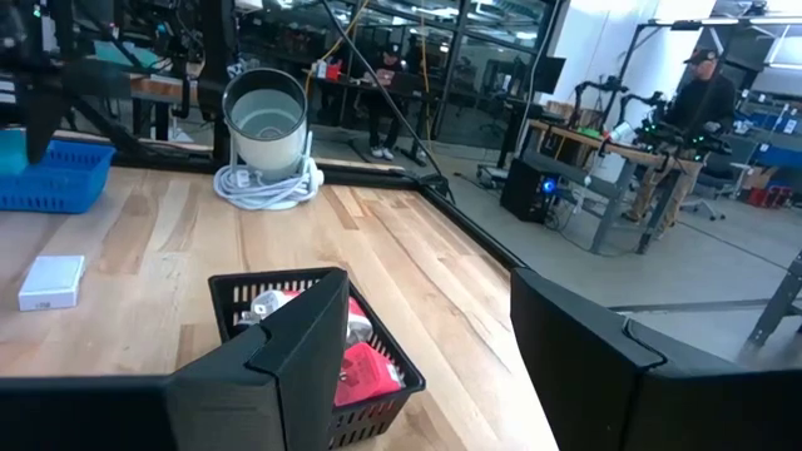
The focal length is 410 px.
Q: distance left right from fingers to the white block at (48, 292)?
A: left by 29.1 centimetres
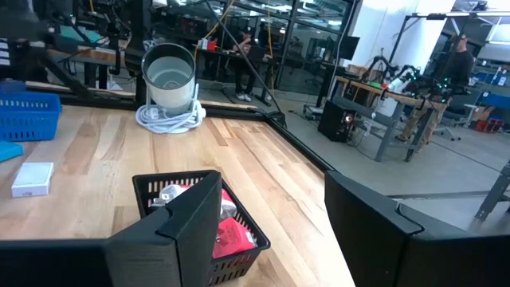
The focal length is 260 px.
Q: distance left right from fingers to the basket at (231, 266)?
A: left by 3.3 centimetres
